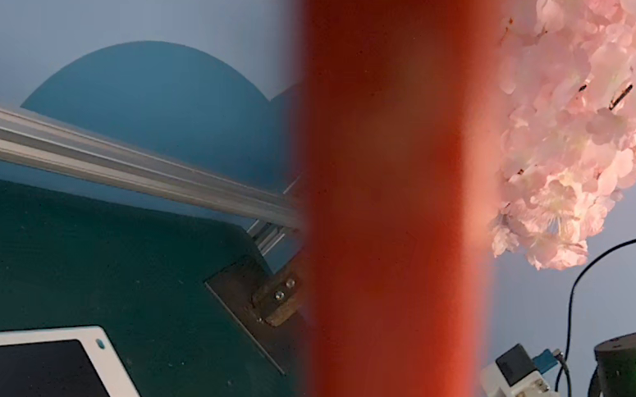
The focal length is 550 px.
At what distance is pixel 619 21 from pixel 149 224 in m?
0.481

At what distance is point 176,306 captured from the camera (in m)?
0.575

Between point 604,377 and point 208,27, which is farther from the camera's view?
point 208,27

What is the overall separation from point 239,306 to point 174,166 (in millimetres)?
168

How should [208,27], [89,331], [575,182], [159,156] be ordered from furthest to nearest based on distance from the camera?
[159,156] → [208,27] → [89,331] → [575,182]

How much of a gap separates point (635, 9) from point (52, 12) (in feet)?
1.313

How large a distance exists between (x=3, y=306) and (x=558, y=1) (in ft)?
1.523

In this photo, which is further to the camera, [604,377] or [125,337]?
[125,337]

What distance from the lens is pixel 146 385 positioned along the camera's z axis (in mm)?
478

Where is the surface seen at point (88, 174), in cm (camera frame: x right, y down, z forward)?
(-19.4, -1.2, 51.5)

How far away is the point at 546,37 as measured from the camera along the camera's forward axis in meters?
0.440

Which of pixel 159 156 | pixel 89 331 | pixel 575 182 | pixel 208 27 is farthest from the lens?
pixel 159 156

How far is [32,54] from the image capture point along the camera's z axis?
1.537ft

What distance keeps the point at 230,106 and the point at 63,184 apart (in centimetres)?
17.6

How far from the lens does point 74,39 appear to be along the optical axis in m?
0.477

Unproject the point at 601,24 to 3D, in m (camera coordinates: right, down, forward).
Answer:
(0.199, -0.109, 0.405)

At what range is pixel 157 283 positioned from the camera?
57.9 centimetres

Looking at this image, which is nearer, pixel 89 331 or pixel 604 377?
pixel 604 377

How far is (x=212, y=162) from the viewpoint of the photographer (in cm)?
66.8

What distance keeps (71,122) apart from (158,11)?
12.1 cm

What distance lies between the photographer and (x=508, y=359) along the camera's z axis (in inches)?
16.25

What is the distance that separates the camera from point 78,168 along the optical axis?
50.6 centimetres

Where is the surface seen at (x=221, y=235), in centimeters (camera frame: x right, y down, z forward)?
(-12.1, 5.2, 73.6)
